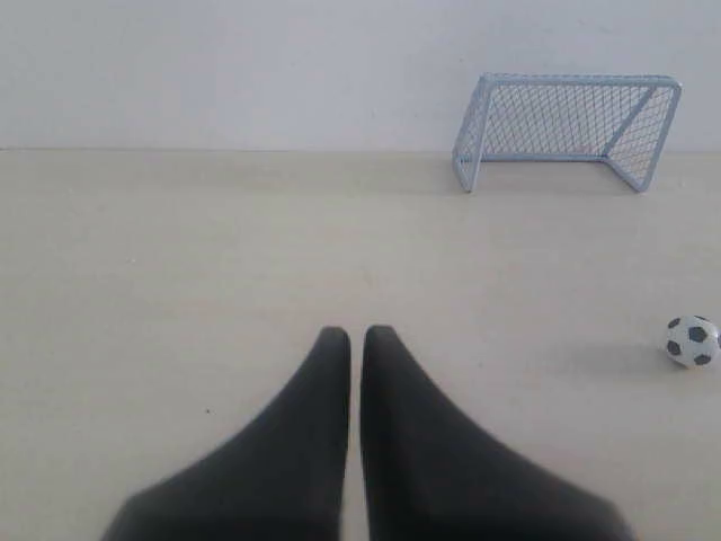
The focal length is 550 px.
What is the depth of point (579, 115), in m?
0.657
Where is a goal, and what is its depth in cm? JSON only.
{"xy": [566, 129], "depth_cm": 66.6}
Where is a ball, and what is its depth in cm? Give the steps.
Pixel: (690, 342)
Endpoints: (692, 316), (692, 367)
Span in the image = 367 - 316 = 51 px
Physical span ~ 3.5 cm
Distance from the camera = focal length * physical span / span in the image = 550 * 3.5 / 51 = 37.7 cm
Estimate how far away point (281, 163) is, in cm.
64.7
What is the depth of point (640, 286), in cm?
46.5
